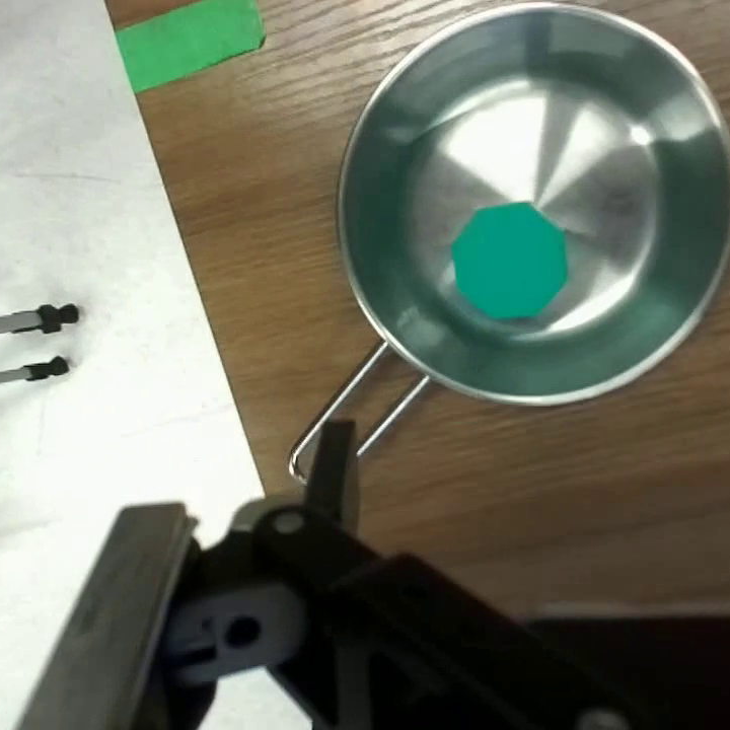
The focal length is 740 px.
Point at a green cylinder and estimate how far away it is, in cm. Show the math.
Location: (511, 262)
Edges: (507, 204), (513, 320)
Size in pixels = √((513 − 507)² + (320 − 204)²) = 116 px
Actual size ≈ 4.5 cm
Distance from the camera = focal length × actual size ÷ size in pixels = 740 × 4.5 ÷ 116 = 28.7 cm
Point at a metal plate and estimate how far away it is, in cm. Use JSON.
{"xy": [531, 151], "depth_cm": 28.2}
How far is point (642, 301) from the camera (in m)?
0.283
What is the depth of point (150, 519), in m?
0.111
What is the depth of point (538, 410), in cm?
30.6
